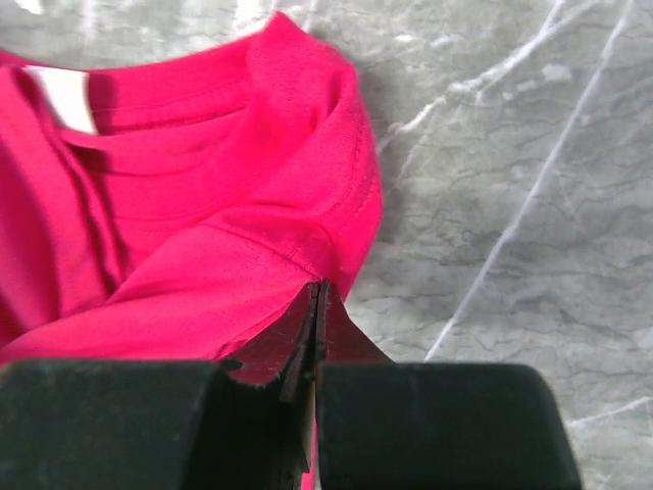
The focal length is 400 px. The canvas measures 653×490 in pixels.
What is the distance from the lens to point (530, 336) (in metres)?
0.163

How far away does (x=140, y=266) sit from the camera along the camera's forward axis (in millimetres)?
170

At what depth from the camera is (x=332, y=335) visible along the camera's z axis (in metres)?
0.094

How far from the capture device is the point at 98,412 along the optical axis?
31 millimetres

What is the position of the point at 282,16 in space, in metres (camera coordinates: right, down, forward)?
(-0.018, -0.077, 0.136)

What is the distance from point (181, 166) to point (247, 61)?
51 mm

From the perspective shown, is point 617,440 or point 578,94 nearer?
point 578,94

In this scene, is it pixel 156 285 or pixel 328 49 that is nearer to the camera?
pixel 328 49

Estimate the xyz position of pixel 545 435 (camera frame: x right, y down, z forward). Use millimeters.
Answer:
(16, 15, 30)

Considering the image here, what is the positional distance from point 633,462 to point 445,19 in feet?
0.645

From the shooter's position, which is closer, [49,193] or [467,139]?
[467,139]

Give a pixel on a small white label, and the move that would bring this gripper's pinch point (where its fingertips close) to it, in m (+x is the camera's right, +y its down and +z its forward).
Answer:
[63,97], offset (-0.099, -0.074, 0.003)

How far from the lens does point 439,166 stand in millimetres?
149

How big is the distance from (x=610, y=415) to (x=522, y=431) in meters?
0.180

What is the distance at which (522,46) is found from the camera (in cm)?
13.1

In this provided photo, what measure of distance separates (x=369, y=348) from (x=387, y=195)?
8.1cm

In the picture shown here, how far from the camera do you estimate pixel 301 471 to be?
0.082 metres

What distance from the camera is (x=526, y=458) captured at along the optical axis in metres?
0.029
